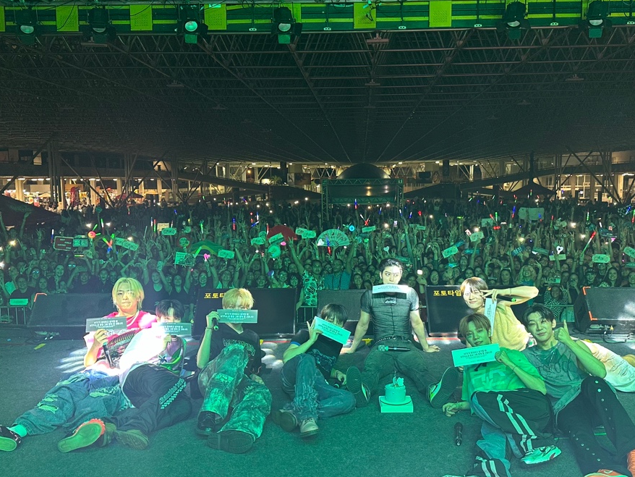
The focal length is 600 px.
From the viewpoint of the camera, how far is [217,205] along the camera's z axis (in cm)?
3683

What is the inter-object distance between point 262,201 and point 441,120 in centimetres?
1516

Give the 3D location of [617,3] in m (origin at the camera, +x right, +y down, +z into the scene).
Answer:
(6.00, -4.69, 11.94)

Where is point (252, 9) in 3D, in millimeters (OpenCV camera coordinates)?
(-1284, -4529, 12206)

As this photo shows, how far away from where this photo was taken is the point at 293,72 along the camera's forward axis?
22649mm

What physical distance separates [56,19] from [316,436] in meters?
10.6

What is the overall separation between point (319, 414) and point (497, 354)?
2.04 m

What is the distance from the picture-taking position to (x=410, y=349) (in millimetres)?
7367

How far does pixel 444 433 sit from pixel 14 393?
5.22 m

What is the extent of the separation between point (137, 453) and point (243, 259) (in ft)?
18.8

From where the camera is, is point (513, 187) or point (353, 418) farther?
point (513, 187)

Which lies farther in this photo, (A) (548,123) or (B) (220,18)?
(A) (548,123)

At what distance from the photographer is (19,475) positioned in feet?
17.5

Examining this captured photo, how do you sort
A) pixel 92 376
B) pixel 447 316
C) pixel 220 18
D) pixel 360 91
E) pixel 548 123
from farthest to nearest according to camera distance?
pixel 548 123
pixel 360 91
pixel 220 18
pixel 447 316
pixel 92 376

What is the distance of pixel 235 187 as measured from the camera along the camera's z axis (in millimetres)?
75463

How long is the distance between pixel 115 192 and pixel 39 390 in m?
61.1

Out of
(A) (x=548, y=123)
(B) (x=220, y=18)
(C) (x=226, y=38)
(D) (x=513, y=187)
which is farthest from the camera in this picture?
(D) (x=513, y=187)

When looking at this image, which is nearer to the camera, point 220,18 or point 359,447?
point 359,447

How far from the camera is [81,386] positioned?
641 centimetres

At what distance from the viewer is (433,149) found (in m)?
56.5

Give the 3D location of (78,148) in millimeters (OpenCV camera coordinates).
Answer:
(-18024, -6750, 46814)

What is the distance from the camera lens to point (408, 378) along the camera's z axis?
7.54 m

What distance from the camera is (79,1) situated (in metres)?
11.6
